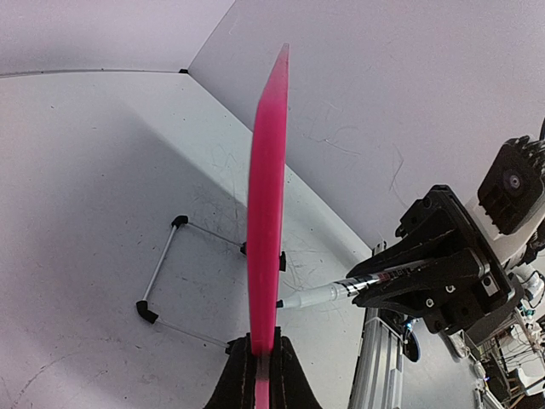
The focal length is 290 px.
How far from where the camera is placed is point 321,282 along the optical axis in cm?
48.6

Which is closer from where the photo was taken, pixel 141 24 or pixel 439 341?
pixel 141 24

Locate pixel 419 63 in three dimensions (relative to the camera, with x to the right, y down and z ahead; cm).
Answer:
(37.1, -32.5, 57.8)

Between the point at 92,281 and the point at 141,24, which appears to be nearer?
the point at 92,281

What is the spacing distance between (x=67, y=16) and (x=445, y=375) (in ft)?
3.602

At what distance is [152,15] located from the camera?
52.6 centimetres

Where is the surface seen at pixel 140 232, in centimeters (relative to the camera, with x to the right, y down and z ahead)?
(-14.7, 3.9, 32.1)

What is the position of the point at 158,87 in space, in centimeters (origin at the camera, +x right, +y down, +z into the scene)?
(-24.2, -25.4, 59.6)

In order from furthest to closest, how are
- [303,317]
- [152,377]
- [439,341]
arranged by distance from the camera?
[439,341], [303,317], [152,377]

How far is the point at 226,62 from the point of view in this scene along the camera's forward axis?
769mm

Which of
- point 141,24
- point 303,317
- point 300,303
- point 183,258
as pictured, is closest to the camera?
point 300,303

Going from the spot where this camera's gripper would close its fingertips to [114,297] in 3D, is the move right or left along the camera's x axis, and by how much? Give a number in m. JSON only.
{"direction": "left", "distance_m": 0.147}

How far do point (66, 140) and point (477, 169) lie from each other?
838 millimetres

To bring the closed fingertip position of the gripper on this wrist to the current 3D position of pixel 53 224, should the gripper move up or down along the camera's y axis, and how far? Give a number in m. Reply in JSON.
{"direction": "up", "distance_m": 0.025}

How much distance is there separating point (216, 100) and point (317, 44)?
30.9 centimetres

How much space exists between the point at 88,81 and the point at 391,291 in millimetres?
566

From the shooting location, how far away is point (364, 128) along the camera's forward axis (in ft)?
2.219

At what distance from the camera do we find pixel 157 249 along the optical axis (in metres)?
0.322

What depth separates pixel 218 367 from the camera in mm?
262

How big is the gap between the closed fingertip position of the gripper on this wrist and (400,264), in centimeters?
11.2

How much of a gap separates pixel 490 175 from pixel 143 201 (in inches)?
14.37

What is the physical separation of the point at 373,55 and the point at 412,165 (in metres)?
0.288

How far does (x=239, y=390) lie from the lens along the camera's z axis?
0.062m

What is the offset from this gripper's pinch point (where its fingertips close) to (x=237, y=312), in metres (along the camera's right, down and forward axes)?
(-0.034, 0.085, 0.238)

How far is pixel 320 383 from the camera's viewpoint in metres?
0.325

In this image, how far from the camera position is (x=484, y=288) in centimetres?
15.2
